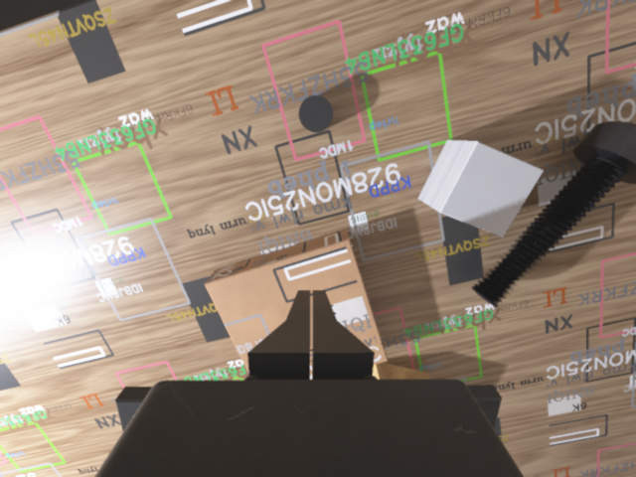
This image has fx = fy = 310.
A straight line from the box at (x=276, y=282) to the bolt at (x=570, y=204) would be 17.9 cm long.
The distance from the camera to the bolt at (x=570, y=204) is 17.6 cm.
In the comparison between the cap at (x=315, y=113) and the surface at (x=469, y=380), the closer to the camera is the cap at (x=315, y=113).
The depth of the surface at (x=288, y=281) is 19.5 cm.
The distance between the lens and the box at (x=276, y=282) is 19.6 cm.
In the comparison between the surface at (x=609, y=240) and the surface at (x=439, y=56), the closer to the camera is the surface at (x=439, y=56).
